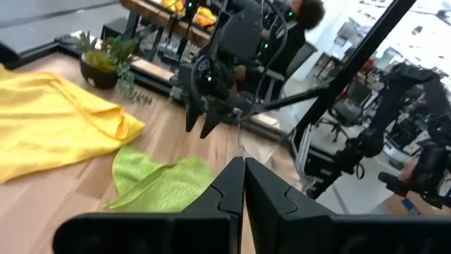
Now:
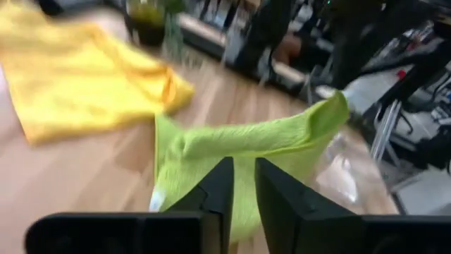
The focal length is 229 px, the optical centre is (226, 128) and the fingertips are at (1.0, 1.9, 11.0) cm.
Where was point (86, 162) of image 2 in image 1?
[52, 194]
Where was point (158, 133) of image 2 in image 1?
[114, 165]
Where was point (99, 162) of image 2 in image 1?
[63, 194]
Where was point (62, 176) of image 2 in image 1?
[32, 207]
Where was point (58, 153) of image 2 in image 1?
[25, 188]
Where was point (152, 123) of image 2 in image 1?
[108, 157]
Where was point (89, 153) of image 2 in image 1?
[54, 186]
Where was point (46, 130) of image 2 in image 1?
[14, 171]
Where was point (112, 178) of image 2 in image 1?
[75, 206]
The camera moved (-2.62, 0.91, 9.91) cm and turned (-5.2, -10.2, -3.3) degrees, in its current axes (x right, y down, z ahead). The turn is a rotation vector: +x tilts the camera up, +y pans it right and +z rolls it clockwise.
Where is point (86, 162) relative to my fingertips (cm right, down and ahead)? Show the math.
Match in image 1: (52, 194)
Lens distortion: small
Corrected for the turn = (52, 194) rotated by (5.2, 10.2, 3.3) degrees = (109, 159)
Disparity in x = 109 − 86 = 23 px
Pixels from centre = 109 − 226 = -117 px
Depth = (focal length × move right − pixels from centre × move ahead) / disparity = (229 × (-2.62) − (-117) × 9.91) / 23 = (-599.98 − (-1159.47)) / 23 = 559.49 / 23 = 24.3 cm
Right of the camera ≈ -15.1 cm
Down from the camera ≈ 3.6 cm
Offset = (right, down, depth) − fingertips = (-15.1, 3.6, 24.3) − (1.0, 1.9, 11.0) = (-16.1, 1.7, 13.3) cm
Is that point where the fingertips would close? no
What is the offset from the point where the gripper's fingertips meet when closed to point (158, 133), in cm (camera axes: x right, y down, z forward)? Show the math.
Match in image 1: (114, 165)
Lens distortion: small
Corrected for the turn = (114, 165) rotated by (5.2, 10.2, 3.3) degrees = (160, 137)
Disparity in y = 137 − 133 = 4 px, too small to triangulate
Estimated depth ≈ 30.8 cm
Right of the camera ≈ -9.3 cm
Down from the camera ≈ 0.6 cm
Offset = (right, down, depth) − fingertips = (-9.3, 0.6, 30.8) − (1.0, 1.9, 11.0) = (-10.3, -1.3, 19.8) cm
Is that point where the fingertips would close? no
